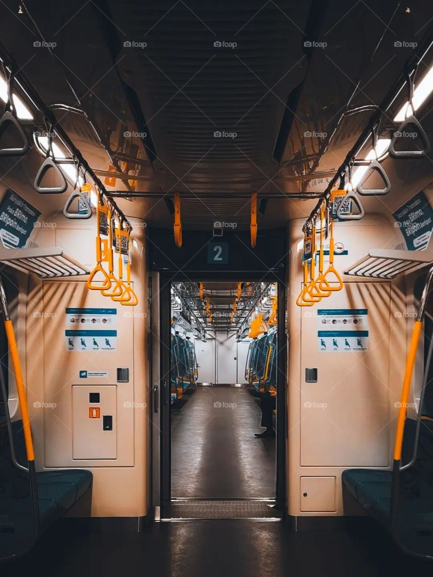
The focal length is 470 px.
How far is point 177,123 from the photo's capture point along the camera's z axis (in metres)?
2.67

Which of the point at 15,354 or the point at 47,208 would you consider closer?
the point at 15,354

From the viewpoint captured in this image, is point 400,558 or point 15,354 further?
point 400,558

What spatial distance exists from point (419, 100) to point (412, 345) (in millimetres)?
1431

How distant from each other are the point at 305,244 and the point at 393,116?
168 cm

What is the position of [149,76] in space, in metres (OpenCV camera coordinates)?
(-0.31, -0.99, 2.19)

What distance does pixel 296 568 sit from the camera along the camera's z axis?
3.86m

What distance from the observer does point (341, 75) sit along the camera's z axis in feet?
7.24

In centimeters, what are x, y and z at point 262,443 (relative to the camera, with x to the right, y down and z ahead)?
(86, 288, 873)

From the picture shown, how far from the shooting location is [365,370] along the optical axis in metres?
4.88

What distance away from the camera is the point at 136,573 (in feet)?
12.4

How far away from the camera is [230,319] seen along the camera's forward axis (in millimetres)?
18516

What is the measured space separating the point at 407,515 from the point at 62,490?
2.83 metres

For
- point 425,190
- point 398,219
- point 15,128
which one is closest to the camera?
point 15,128

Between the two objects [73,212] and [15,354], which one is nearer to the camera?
[15,354]

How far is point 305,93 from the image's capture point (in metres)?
2.38

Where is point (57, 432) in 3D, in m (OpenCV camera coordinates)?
(-1.61, 1.47, 4.78)

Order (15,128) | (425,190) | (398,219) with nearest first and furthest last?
(15,128) < (425,190) < (398,219)

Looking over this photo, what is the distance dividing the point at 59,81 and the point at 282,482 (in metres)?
4.46

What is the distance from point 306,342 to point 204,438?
5.18 metres

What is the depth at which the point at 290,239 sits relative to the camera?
16.5ft

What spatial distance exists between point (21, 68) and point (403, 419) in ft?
9.35

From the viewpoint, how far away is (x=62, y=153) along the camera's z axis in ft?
11.0
